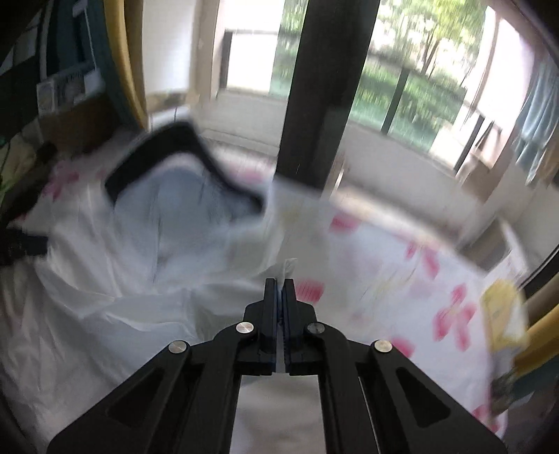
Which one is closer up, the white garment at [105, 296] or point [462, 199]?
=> The white garment at [105, 296] is closest.
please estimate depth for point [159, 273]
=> 0.199 meters.
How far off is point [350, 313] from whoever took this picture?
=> Somewhere near 0.210 meters.
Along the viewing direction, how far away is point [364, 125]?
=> 1.450 meters from the camera.
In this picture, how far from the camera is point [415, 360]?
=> The camera is 0.172 meters from point [415, 360].
